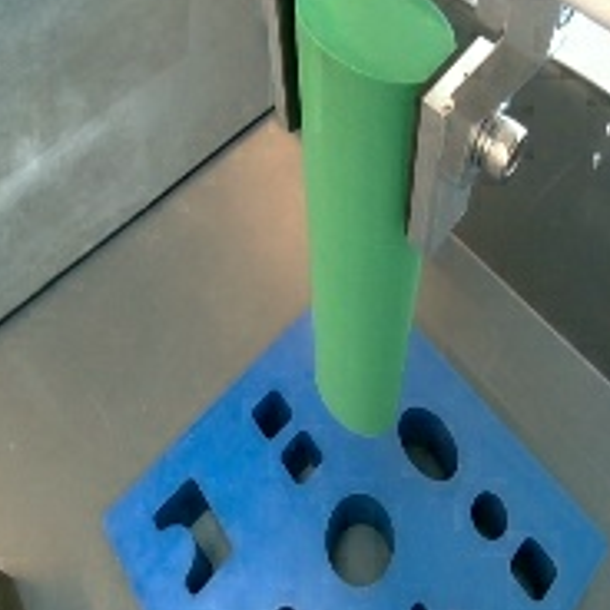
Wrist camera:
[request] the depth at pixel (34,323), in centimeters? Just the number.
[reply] 48.3
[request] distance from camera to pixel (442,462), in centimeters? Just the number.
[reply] 37.8
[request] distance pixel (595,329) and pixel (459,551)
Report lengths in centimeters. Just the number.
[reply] 18.7
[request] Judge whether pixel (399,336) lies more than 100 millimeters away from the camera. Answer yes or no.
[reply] Yes
